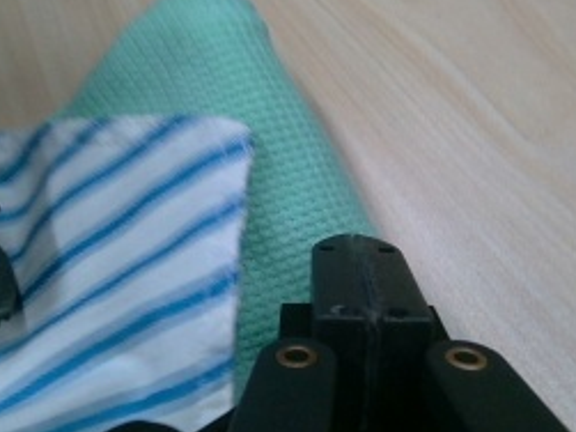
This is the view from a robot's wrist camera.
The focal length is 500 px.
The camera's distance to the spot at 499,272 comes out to 12.6 cm.
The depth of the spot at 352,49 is 17.5 cm.
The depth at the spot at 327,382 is 6.0 cm.
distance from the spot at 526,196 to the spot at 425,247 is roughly 3.3 cm
